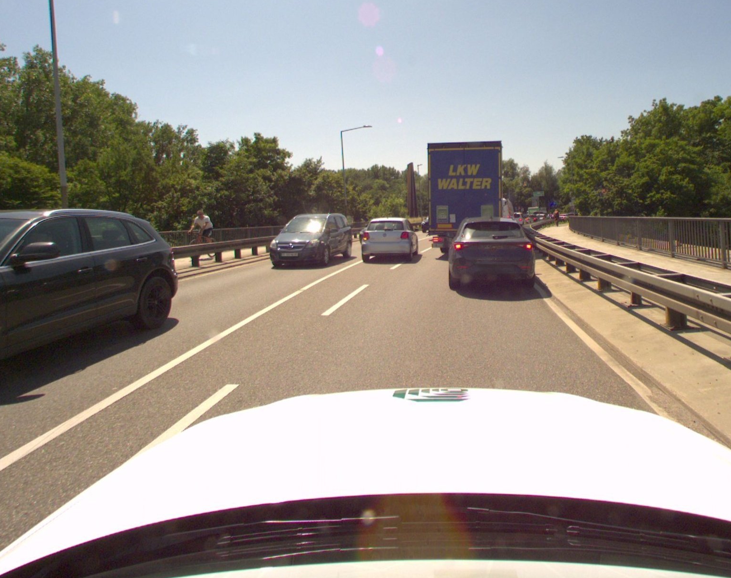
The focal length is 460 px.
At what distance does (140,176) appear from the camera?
4639cm

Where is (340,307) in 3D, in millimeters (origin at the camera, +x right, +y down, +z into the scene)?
(-385, 276, 7797)

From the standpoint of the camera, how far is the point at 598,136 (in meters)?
66.8

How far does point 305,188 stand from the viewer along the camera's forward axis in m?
37.1

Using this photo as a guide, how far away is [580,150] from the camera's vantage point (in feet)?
187

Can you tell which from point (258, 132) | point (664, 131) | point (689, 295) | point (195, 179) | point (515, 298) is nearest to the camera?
point (689, 295)

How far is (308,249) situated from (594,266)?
8961mm

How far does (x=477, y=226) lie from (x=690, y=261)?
504cm

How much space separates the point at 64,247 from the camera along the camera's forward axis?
535 centimetres

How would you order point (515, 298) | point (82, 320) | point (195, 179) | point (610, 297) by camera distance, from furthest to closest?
point (195, 179), point (515, 298), point (610, 297), point (82, 320)

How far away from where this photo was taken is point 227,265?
49.0 ft

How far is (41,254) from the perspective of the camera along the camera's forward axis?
16.9 feet

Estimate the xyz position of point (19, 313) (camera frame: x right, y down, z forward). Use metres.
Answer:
(-3.26, 0.18, 4.95)

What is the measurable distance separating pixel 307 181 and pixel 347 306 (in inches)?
1259

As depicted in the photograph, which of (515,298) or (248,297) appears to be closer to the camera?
(515,298)

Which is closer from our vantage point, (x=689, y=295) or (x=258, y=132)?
(x=689, y=295)

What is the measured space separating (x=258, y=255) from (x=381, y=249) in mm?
5421

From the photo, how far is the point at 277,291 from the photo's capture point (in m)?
9.73

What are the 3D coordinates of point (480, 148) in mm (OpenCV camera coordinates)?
(3956, -4736, 15041)

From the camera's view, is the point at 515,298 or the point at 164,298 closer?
the point at 164,298

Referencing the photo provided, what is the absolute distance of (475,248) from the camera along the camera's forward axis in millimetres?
8501

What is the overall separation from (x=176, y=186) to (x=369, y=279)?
35.6m

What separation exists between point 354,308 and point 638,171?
47.2 metres
